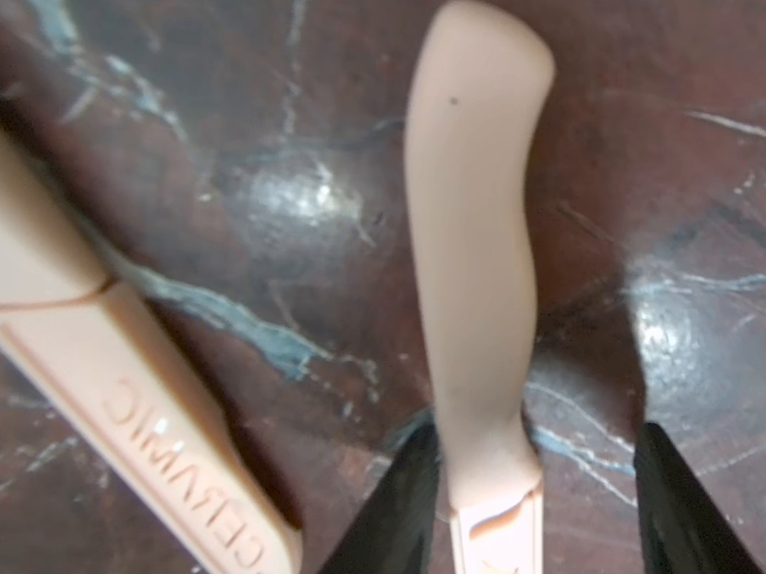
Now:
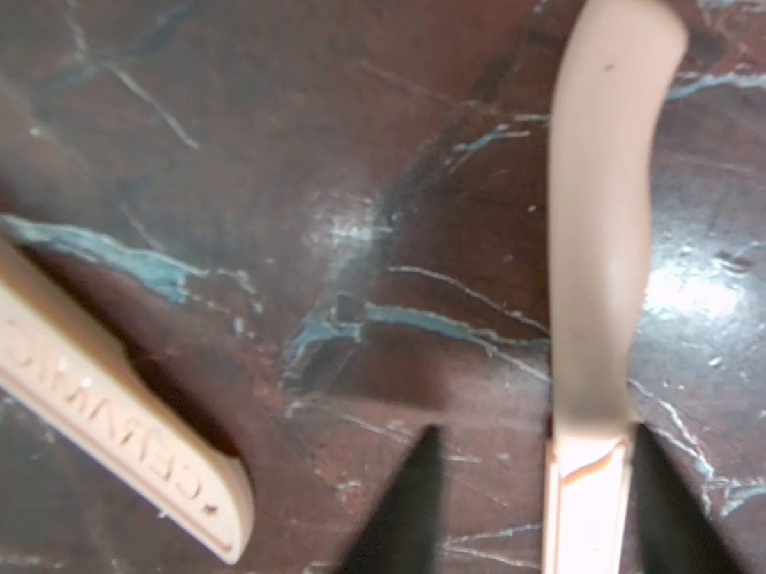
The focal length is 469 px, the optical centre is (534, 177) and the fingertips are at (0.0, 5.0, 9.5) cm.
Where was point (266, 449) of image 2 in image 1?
[331, 524]
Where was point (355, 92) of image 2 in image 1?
[545, 226]
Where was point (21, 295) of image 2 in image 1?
[145, 356]
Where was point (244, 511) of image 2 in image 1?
out of view
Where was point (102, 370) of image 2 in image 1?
[200, 437]
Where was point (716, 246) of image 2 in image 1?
out of view
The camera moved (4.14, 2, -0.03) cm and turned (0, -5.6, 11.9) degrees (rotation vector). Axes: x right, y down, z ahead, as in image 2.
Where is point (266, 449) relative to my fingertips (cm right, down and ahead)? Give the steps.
Match in image 1: (331, 524)
Lens distortion: small
With the camera's turn undone = (331, 524) rotated by (0, 5.6, -11.9) degrees = (456, 543)
Shift in x = 456 - 266 = 190 px
Pixels from centre = 456 - 534 = -78 px
Depth = (focal length * move right - pixels from centre * move ahead) / shift = (469 * 4.14 - (-78) * (-0.03)) / 190 = (1941.66 - 2.34) / 190 = 1939.32 / 190 = 10.2 cm
Right of the camera ~ -5.8 cm
Down from the camera ~ 5.6 cm
Offset = (right, down, depth) - fingertips = (-5.8, 5.6, 10.2) - (0.0, 5.0, 9.5) = (-5.8, 0.6, 0.7) cm
Would the fingertips close on that exact spot? no
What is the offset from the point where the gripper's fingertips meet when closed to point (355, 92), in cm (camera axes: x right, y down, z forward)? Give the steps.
Match in image 1: (545, 226)
Lens distortion: small
With the camera's turn undone = (545, 226) rotated by (0, 5.6, -11.9) degrees = (601, 218)
Shift in x = 601 - 355 = 246 px
Pixels from centre = 601 - 534 = 67 px
Depth = (focal length * move right - pixels from centre * move ahead) / shift = (469 * 4.14 - 67 * (-0.03)) / 246 = (1941.66 - (-2.01)) / 246 = 1943.67 / 246 = 7.9 cm
Right of the camera = (x - centre x) * depth / focal length = (355 - 534) * 7.9 / 469 = -3.0 cm
Down from the camera = (y - centre y) * depth / focal length = (92 - 177) * 7.9 / 469 = -1.4 cm
Offset = (right, down, depth) - fingertips = (-3.0, -1.4, 7.9) - (0.0, 5.0, 9.5) = (-3.0, -6.4, -1.6) cm
Would the fingertips close on that exact spot? no
